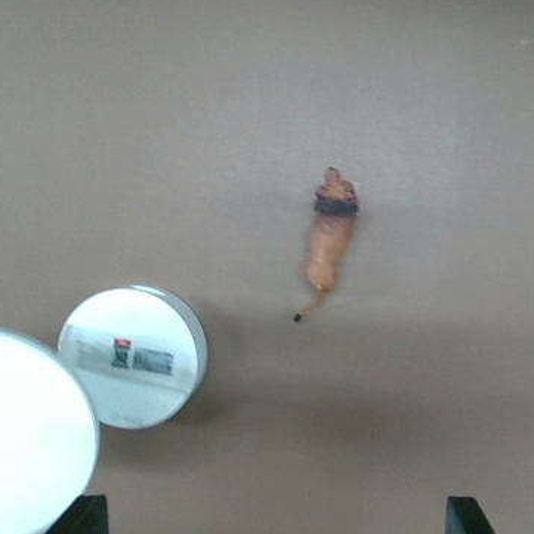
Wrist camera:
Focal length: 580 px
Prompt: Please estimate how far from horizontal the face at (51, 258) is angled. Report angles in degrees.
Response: 0°

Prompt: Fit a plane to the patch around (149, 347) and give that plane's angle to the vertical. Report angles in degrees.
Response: 83°

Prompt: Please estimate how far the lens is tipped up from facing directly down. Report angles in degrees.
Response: 8°

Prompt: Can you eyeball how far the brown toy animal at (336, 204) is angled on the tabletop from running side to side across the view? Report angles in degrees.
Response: 77°

